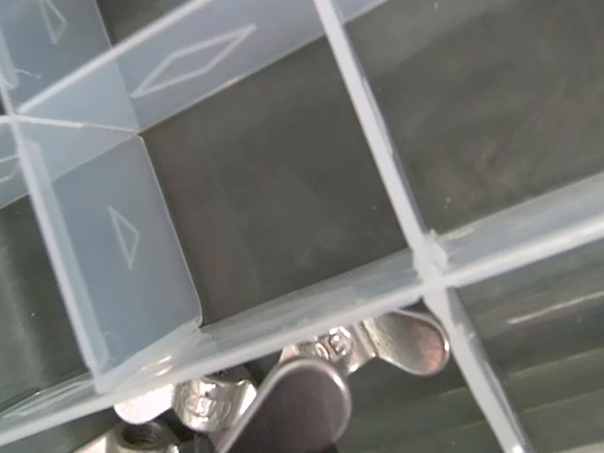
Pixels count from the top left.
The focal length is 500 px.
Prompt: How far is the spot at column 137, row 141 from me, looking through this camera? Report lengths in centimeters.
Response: 15.6

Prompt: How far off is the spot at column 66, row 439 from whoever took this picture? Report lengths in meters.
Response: 0.183

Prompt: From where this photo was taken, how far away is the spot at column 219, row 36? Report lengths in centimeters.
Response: 11.5

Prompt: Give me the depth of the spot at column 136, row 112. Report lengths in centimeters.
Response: 13.9

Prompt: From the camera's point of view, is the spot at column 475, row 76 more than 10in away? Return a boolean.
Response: False

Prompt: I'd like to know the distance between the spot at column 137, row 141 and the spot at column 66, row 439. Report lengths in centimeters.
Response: 10.9

